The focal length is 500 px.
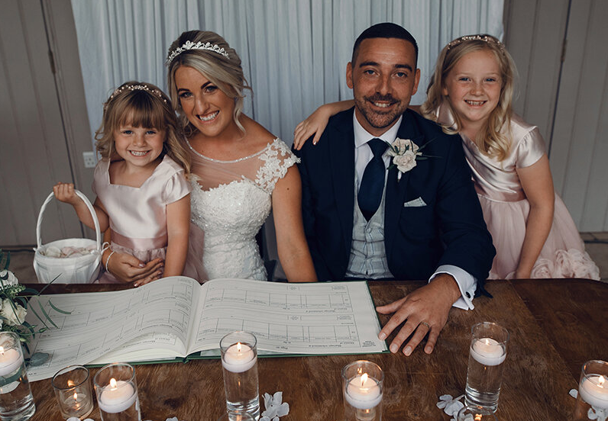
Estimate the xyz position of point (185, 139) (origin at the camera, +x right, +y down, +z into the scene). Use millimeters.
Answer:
(-515, -308, 2176)

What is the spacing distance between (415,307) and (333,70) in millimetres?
2239

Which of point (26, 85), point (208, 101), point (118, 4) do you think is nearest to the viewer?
point (208, 101)

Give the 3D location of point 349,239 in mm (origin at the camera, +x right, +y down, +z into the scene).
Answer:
(193, 125, 2107)

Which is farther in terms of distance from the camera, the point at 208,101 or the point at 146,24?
the point at 146,24

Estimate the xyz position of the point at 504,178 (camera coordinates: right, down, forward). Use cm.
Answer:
(93, -15, 230)

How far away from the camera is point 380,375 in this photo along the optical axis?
950 mm

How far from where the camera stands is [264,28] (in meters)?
3.13

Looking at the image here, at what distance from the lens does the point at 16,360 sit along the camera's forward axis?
3.42 feet

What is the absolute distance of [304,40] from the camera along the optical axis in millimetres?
3122

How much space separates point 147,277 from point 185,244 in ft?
0.72

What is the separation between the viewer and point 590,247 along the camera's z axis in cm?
384

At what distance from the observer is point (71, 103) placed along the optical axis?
3.69m

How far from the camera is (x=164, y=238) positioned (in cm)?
212

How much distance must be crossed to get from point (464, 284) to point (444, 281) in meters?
0.06

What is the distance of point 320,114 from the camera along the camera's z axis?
7.33 feet

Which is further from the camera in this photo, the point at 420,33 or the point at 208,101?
the point at 420,33

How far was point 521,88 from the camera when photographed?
12.0 feet

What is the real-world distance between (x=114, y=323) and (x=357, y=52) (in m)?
1.44

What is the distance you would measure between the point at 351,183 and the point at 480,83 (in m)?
0.74

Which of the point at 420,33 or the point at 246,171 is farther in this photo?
the point at 420,33

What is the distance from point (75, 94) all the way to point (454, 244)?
310 centimetres

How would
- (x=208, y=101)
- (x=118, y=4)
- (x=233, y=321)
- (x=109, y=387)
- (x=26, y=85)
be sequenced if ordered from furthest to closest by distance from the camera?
(x=26, y=85)
(x=118, y=4)
(x=208, y=101)
(x=233, y=321)
(x=109, y=387)
